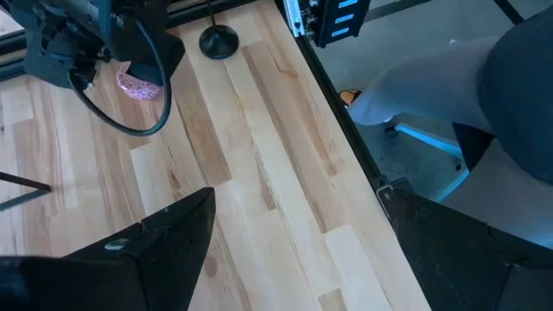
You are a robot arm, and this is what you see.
I want to know how far the spot at column 120, row 32 is from the camera. Report lengths in centimeters. Digits only.
22.5

How far do you reckon the spot at column 24, row 73 is from the spot at column 107, row 99? Report lengths in centimeters. Digits only.
16.5

Tell me the distance from the camera to the spot at column 279, row 96. Report lengths in centimeters. Digits only.
47.5

